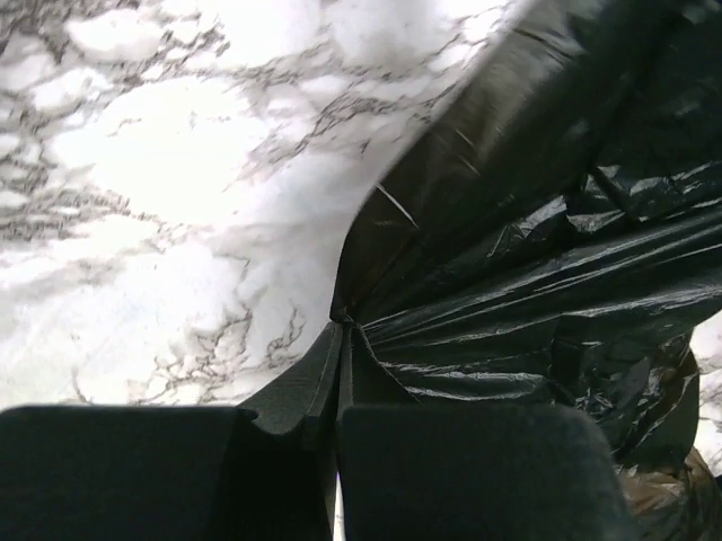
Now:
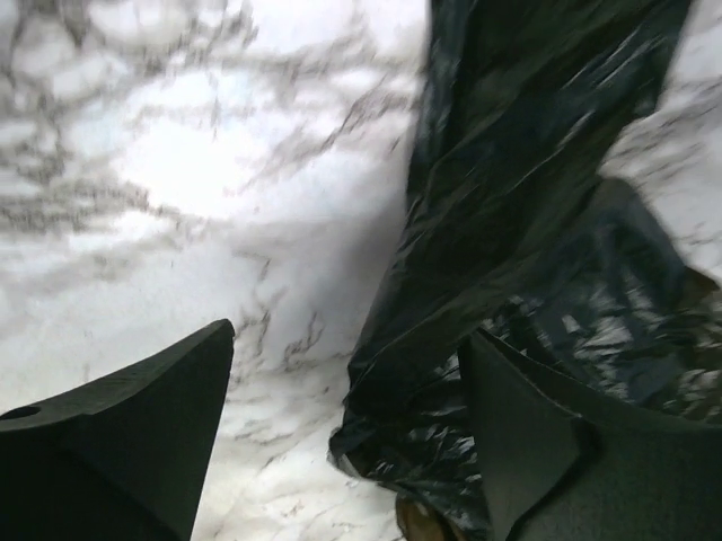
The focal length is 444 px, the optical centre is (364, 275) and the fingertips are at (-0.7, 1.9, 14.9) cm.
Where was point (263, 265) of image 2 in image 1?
[243, 265]
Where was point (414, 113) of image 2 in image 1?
[382, 116]
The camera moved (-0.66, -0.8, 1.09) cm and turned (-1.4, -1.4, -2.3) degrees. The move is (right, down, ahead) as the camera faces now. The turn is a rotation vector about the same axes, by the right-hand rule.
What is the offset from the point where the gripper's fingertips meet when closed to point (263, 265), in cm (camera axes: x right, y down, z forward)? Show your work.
Match in image 1: (243, 265)
Lens distortion: small
Without the rotation = (243, 265) rotated by (1.4, 1.4, 2.3) degrees = (255, 250)
Disparity in y = 250 - 265 = -15 px
Pixels from centre = 250 - 275 = -25 px
Depth = (focal length * move down - pixels from centre * move ahead) / disparity = (444 * (-0.8) - (-25) * 1.09) / (-15) = (-355.2 - (-27.25)) / (-15) = -327.95 / (-15) = 21.9 cm
Right of the camera = (x - centre x) * depth / focal length = (263 - 364) * 21.9 / 444 = -5.0 cm
Down from the camera = (y - centre y) * depth / focal length = (265 - 275) * 21.9 / 444 = -0.5 cm
Offset = (right, down, depth) - fingertips = (-5.0, -0.5, 21.9) - (-0.7, 1.9, 14.9) = (-4.3, -2.4, 7.0) cm
Between the fingers? no
